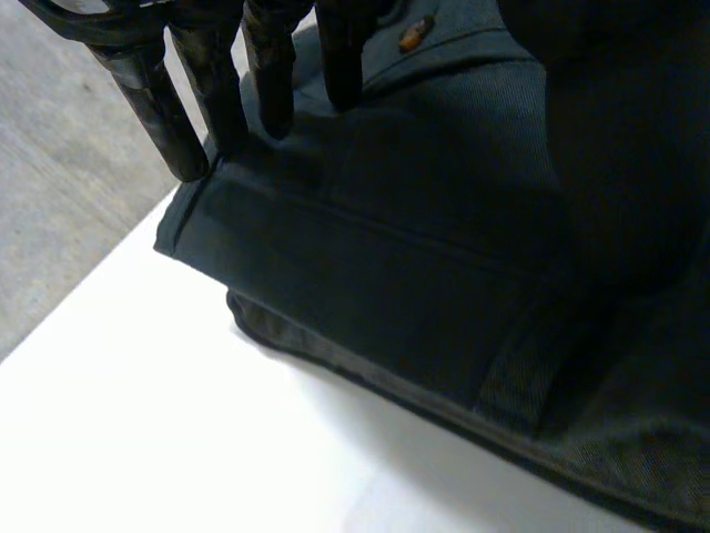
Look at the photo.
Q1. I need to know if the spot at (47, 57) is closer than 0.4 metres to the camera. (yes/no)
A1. no

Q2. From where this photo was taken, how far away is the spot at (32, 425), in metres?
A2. roughly 0.310 metres

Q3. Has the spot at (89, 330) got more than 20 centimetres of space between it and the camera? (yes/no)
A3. yes

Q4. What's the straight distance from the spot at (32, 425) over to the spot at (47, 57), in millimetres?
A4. roughly 418 millimetres

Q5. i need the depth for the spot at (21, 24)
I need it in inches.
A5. roughly 18.8 inches

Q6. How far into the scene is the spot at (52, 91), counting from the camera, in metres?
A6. roughly 0.501 metres

